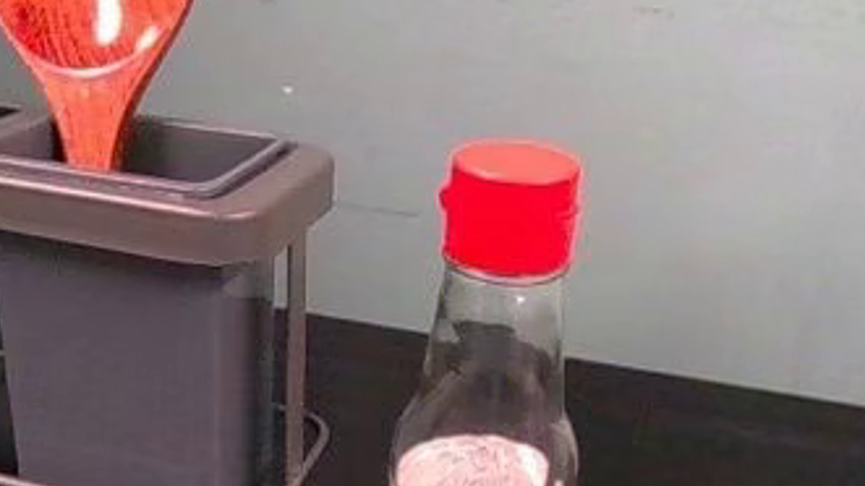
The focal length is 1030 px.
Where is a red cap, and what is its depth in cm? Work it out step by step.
Location: (513, 189)
Endpoints: (445, 209), (576, 209)
Size in the image = 576 − 445 = 131 px
Real size ≈ 2.8 cm
Distance = focal length × real size ÷ size in the image = 1030 × 2.8 ÷ 131 = 22.0 cm
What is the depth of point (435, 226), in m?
0.833
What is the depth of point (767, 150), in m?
0.744
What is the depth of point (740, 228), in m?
0.772
